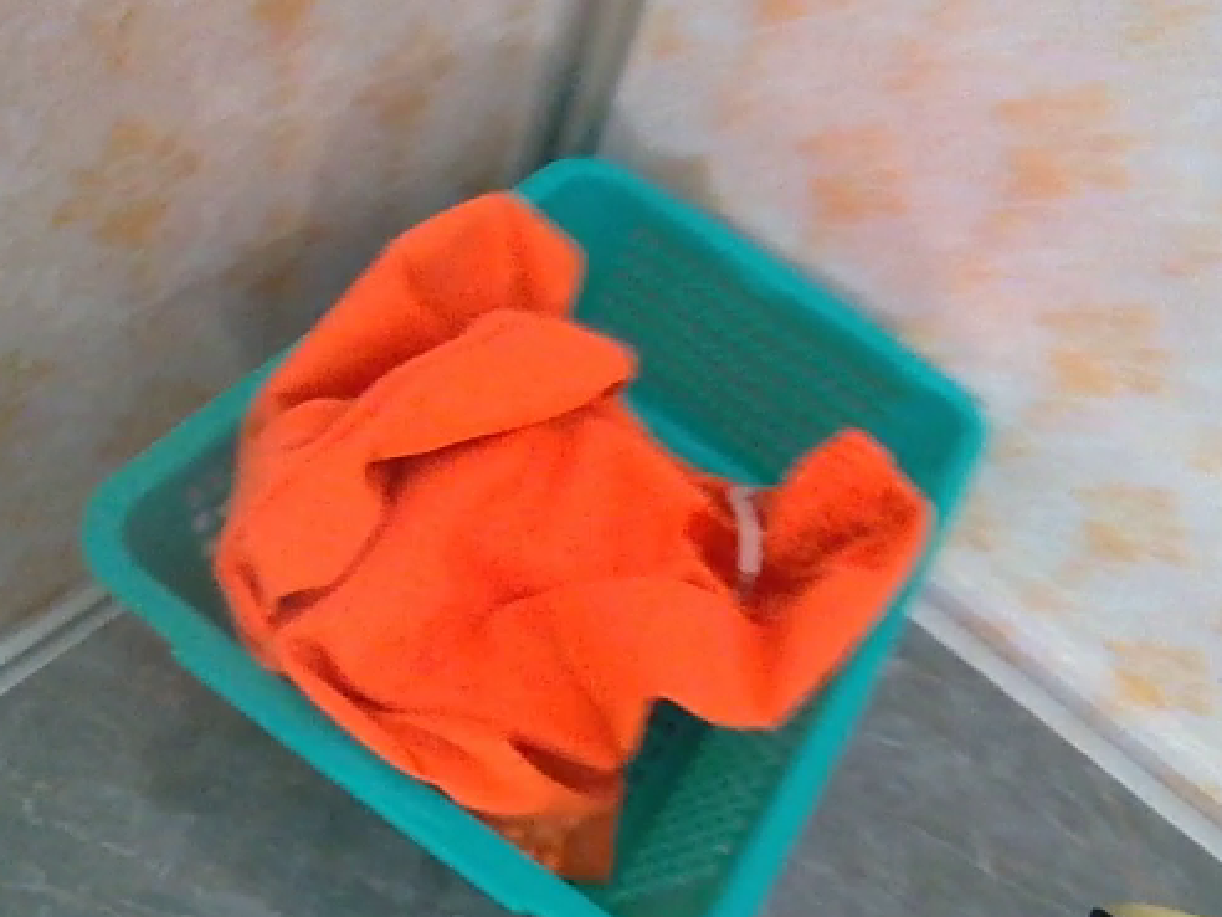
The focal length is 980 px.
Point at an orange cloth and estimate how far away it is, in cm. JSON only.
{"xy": [470, 557], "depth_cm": 34.5}
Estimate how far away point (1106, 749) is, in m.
0.53
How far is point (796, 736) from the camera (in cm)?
36.5
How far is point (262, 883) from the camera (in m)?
0.38
